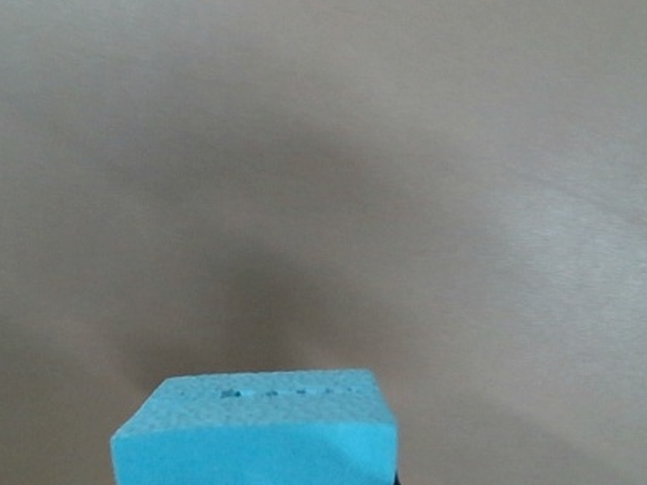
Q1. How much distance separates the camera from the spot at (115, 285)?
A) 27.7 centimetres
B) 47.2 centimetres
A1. A

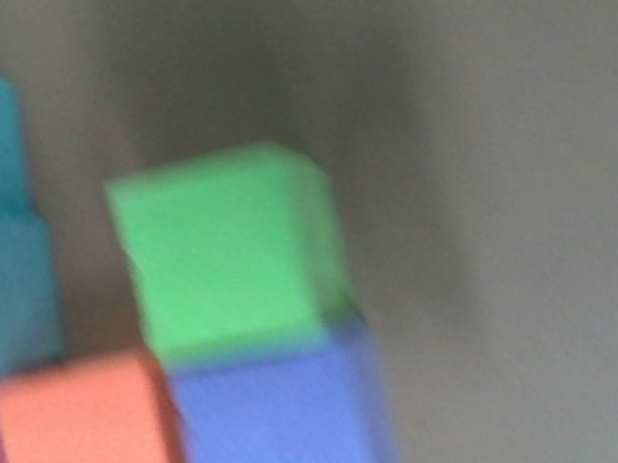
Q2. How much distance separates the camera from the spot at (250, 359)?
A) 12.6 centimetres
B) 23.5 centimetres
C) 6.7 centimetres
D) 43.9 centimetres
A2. B

